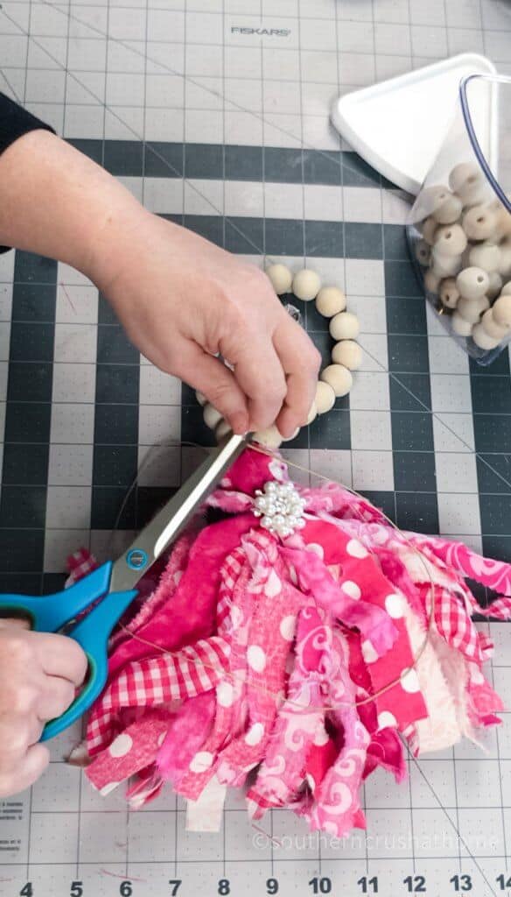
depth check: the white plastic lid vs the scissors blade, which is farther Answer: the white plastic lid
Determine the distance from the scissors blade at (175,515) to the white plastic lid at (408,117). A rough figure will do. Answer: 0.28 m
